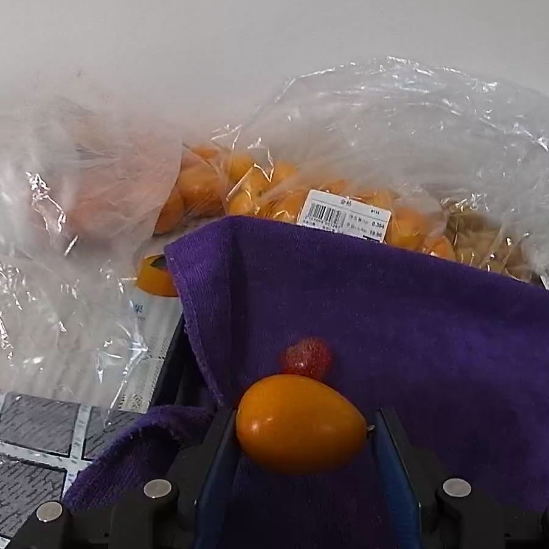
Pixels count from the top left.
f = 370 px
| depth reading for the small red fruit @ 310,356 (mm) | 158 |
| estimated width of the egg-shaped orange fruit @ 296,425 (mm) | 39 |
